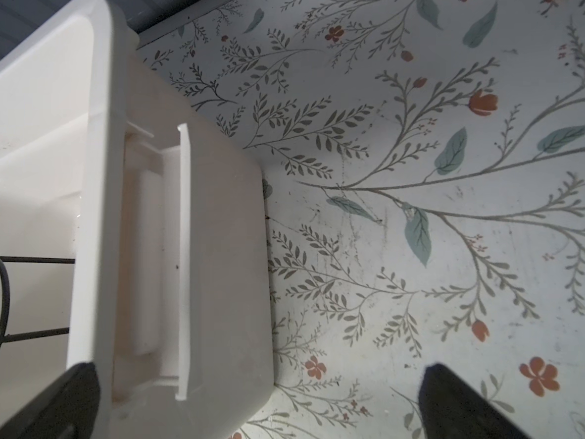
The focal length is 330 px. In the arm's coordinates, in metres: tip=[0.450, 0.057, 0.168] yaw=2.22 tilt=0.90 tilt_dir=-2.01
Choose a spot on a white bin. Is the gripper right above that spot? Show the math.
White bin: at (71, 161)
Spot straight below the gripper: (373, 333)
Offset right in the image ≈ -0.231 m
Offset up in the image ≈ 0.134 m
Image right, in the arm's axes = (cos(yaw), sin(yaw)) = (cos(2.22), sin(2.22)) = (-0.605, 0.797)
Image up, in the arm's axes = (-sin(yaw), cos(yaw)) = (-0.797, -0.605)
Move = offset right · image right + offset up · image up = -0.231 · (-0.605, 0.797) + 0.134 · (-0.797, -0.605) = (0.033, -0.265) m
Goal = tip + move = (0.450, 0.057) + (0.033, -0.265) = (0.483, -0.208) m
Distance to move = √(0.033² + (-0.265)²) = 0.267 m
Lined up (within 0.02 m)? 0.267 ≥ 0.02, so no
